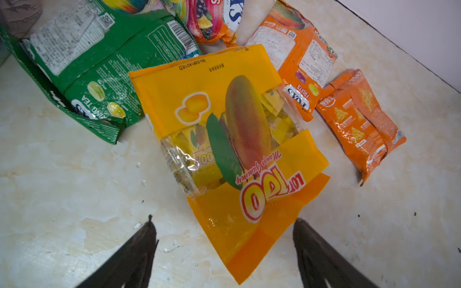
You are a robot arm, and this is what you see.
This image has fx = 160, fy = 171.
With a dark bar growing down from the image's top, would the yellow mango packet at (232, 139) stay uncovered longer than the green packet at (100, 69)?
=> yes
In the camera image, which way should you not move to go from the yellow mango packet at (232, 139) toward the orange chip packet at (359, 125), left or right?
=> left
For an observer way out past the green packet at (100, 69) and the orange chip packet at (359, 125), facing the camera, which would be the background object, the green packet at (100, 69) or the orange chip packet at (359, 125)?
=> the green packet
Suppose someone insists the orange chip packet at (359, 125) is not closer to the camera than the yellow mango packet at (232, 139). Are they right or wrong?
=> right
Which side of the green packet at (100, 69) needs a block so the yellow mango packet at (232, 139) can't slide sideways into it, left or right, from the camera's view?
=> right
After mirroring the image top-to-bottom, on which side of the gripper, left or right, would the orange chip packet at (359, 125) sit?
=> right
